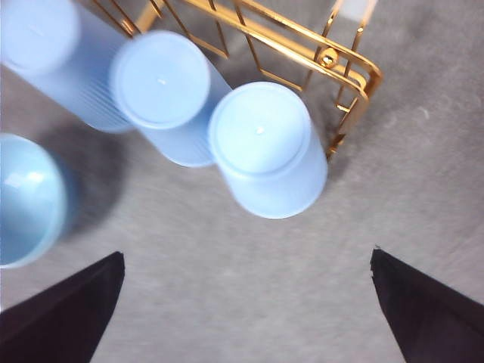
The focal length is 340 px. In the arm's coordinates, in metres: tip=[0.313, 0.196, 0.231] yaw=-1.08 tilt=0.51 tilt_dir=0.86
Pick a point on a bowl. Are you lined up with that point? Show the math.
Bowl: pixel (26, 200)
Where the gripper would land: (290, 233)
Offset right in the image ≈ -0.271 m
Offset up in the image ≈ 0.030 m
Image right, in the arm's axes = (cos(yaw), sin(yaw)) = (cos(-1.08), sin(-1.08)) = (0.471, -0.882)
Image up, in the arm's axes = (-sin(yaw), cos(yaw)) = (0.882, 0.471)
Move = offset right * image right + offset up * image up = -0.271 * (0.471, -0.882) + 0.030 * (0.882, 0.471) = (-0.101, 0.253) m
Goal = tip + move = (0.313, 0.196) + (-0.101, 0.253) = (0.212, 0.449) m
Length of the move = sqrt((-0.101)^2 + 0.253^2) = 0.272 m
Lined up (within 0.02 m)? 0.272 >= 0.02, so no
